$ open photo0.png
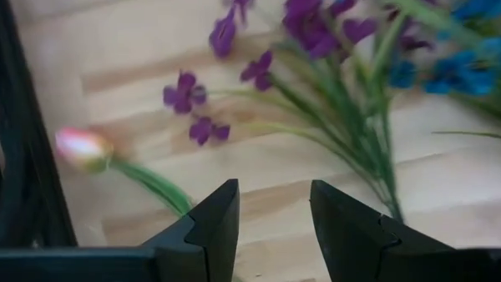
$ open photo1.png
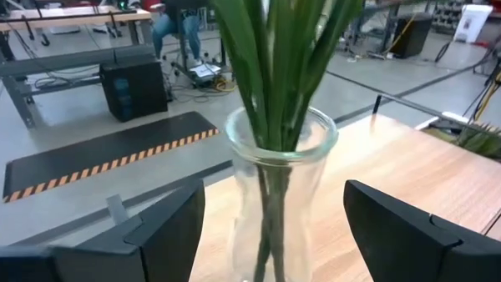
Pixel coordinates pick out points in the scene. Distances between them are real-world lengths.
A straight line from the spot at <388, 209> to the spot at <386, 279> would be 0.021m long.
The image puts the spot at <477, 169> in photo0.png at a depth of 0.272m.
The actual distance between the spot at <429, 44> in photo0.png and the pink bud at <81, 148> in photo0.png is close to 0.323m.
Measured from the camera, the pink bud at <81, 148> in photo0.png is 0.236m away.
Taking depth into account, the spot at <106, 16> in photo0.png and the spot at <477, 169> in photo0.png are 0.391m apart.
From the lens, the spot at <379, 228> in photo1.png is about 0.081m away.
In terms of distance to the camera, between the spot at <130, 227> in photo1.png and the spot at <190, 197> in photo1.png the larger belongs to the spot at <190, 197> in photo1.png.
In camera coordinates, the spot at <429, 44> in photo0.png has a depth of 0.241m.
